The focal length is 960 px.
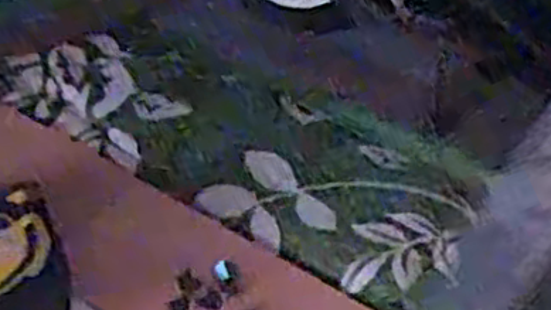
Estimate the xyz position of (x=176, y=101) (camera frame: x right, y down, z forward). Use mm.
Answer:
(-49, -27, 480)

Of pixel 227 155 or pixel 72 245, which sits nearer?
pixel 72 245

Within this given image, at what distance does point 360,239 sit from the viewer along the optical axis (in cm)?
40.5

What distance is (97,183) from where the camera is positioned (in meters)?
0.436

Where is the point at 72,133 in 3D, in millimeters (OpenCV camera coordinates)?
(-97, -10, 468)

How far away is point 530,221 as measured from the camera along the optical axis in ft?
1.381

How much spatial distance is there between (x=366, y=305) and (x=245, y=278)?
0.166 ft

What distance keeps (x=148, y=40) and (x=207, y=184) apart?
12.6cm

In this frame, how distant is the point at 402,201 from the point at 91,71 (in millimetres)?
183

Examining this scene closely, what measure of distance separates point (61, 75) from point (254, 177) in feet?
0.430

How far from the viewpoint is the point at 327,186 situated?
1.420 ft

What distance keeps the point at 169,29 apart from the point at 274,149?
124mm

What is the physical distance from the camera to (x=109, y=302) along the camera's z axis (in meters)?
0.379

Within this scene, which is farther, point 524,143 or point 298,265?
point 524,143

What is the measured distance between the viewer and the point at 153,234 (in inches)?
16.10

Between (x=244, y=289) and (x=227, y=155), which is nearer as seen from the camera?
(x=244, y=289)

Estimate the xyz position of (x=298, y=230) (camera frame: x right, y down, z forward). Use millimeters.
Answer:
(10, 33, 415)

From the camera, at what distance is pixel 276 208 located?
425 millimetres

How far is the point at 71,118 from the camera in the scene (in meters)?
0.477

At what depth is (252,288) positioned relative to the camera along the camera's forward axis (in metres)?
0.391

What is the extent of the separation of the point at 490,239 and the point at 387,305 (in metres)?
0.061
